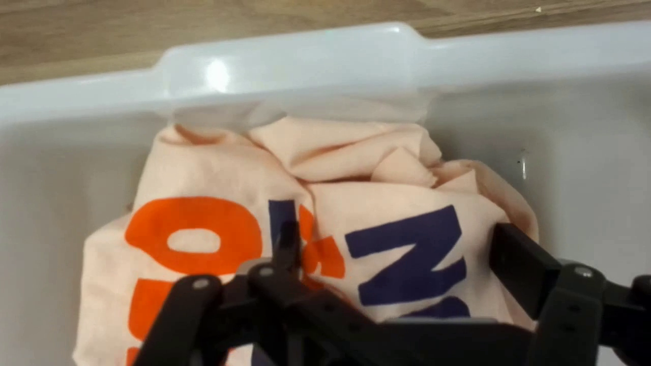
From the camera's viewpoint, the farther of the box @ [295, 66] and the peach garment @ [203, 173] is the peach garment.
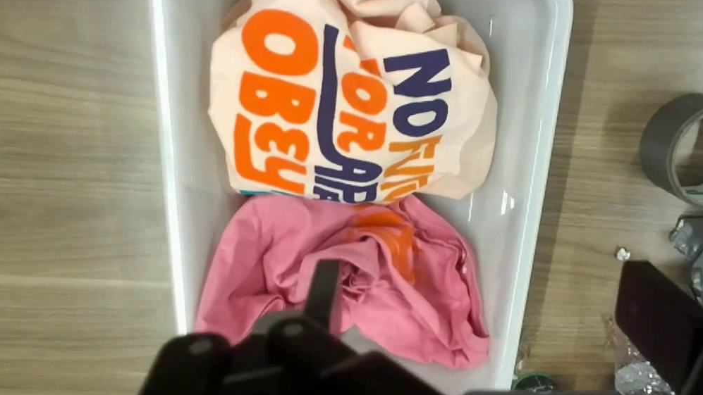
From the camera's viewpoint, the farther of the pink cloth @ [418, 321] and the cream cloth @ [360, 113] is the pink cloth.
